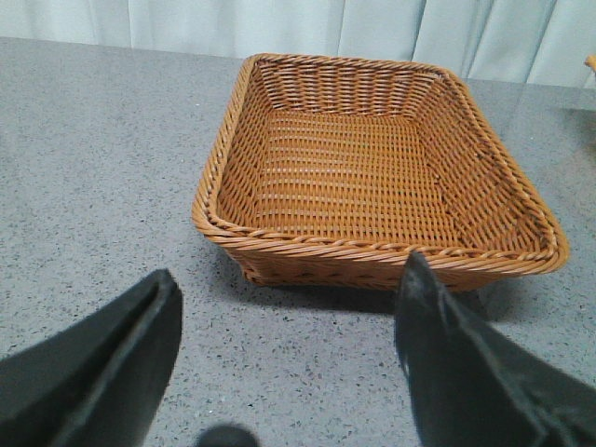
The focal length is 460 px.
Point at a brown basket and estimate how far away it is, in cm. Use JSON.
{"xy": [348, 165], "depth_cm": 45.5}
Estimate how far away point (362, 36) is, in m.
0.690
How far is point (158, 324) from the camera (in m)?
0.095
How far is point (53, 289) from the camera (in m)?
0.310
